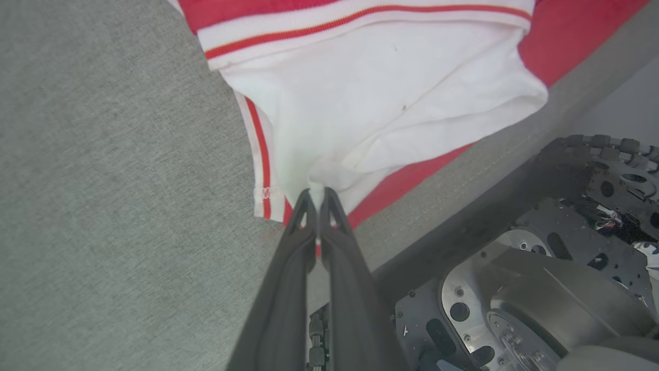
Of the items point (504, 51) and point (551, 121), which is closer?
point (504, 51)

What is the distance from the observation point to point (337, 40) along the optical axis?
0.122m

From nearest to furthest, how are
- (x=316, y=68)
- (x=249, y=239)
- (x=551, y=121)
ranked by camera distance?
(x=316, y=68), (x=249, y=239), (x=551, y=121)

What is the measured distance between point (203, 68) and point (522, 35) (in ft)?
0.560

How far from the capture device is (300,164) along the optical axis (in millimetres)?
119

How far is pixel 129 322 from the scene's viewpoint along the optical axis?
0.442 feet

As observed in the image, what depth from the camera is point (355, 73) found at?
0.392ft

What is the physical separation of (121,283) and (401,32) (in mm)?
197

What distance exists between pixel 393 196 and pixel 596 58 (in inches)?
7.08

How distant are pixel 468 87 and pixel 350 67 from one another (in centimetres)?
5.9

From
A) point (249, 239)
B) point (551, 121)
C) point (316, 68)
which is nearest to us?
point (316, 68)

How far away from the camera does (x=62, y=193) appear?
12.8cm

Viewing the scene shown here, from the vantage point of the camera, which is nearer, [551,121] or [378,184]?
[378,184]

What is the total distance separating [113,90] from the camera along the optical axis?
0.430 feet

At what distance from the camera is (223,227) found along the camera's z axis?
0.138 metres

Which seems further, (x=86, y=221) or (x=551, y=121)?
(x=551, y=121)

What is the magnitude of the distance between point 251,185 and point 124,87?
8.5cm

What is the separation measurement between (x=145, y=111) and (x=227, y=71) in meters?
0.053

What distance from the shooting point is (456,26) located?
122 millimetres

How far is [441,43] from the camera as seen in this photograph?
122 millimetres

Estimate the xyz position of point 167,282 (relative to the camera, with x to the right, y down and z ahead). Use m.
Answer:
(-0.089, 0.058, 0.136)

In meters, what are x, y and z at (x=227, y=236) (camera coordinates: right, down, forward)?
(-0.056, 0.033, 0.139)

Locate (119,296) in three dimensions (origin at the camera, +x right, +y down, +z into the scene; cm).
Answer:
(-11.4, 6.5, 13.3)
